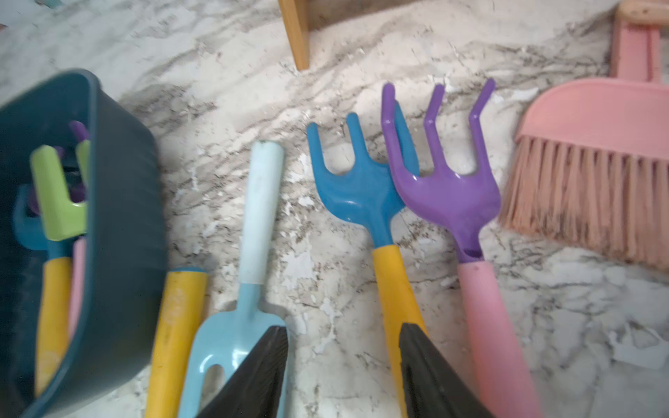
Projected onto the approach axis, the distance from the fingertips to the dark teal storage tub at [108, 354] comes to 20 millimetres.
Pointing the fingers straight at the dark teal storage tub calls for a shift of 130 millimetres to the left and 40 millimetres down.
